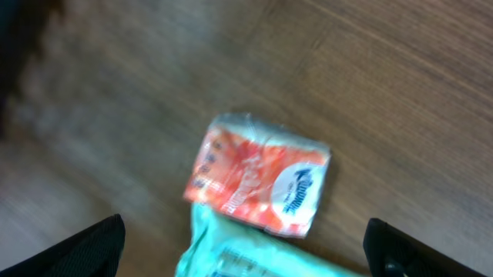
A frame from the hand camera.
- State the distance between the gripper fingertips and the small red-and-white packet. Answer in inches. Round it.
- 2 in
